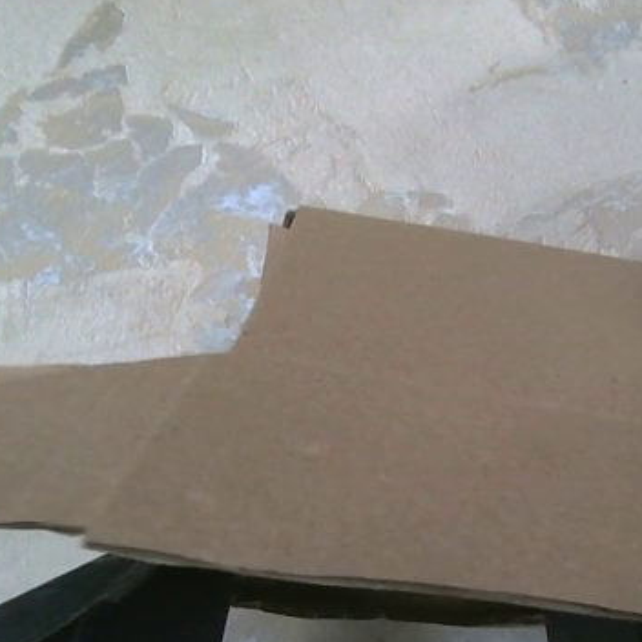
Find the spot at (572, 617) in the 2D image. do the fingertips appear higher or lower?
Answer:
In the 2D image, the fingertips appear higher than the spot at (572, 617).
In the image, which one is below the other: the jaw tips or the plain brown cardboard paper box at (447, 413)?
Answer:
The jaw tips appear below the plain brown cardboard paper box at (447, 413) in the image.
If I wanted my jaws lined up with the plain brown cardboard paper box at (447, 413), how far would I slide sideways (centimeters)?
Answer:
Probably 1.2 centimeters to the right.
